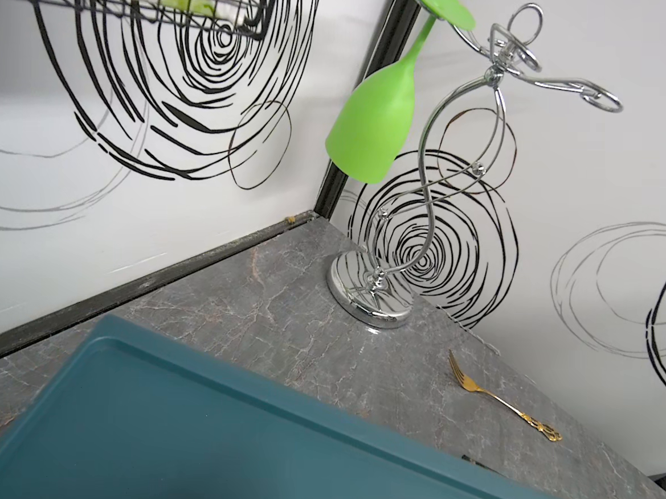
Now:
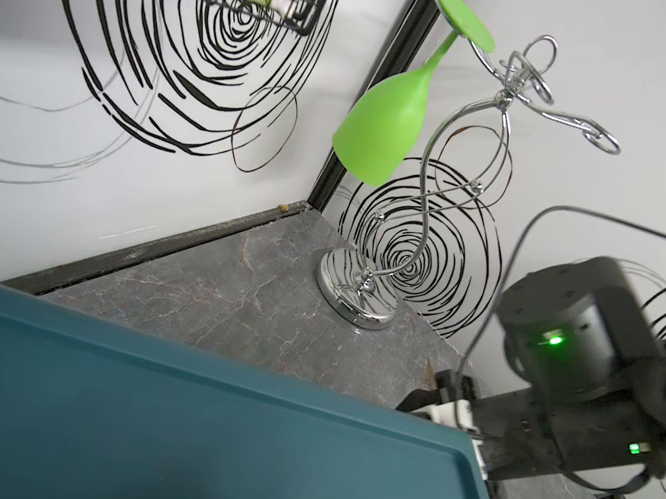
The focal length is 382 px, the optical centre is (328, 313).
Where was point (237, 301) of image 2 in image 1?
[250, 316]
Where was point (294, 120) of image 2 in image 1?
[289, 132]
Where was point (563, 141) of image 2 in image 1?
[561, 108]
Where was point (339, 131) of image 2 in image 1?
[331, 135]
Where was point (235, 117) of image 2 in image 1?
[228, 137]
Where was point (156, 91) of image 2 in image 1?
[148, 124]
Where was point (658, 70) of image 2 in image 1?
[659, 19]
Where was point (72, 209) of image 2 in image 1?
[82, 247]
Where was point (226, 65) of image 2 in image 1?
[213, 88]
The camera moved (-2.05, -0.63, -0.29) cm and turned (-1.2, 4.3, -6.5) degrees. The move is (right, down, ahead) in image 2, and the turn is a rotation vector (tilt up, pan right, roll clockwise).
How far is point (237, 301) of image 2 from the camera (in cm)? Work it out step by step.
In image 1: (250, 316)
Lens distortion: small
With the camera's turn undone = (250, 316) rotated by (1.2, -4.3, 6.5) degrees = (220, 297)
Shift in x = 220 - 237 = -17 px
Pixels from centre = 220 - 328 = -108 px
Depth = (focal length · move right - pixels from centre · move ahead) / shift = (382 · (-2.05) - (-108) · (-0.29)) / (-17) = (-783.1 - 31.32) / (-17) = -814.42 / (-17) = 47.9 cm
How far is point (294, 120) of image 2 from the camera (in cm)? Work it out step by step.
In image 1: (289, 132)
Lens distortion: small, but non-square pixels can throw off triangulation
Depth by eye ≈ 55.5 cm
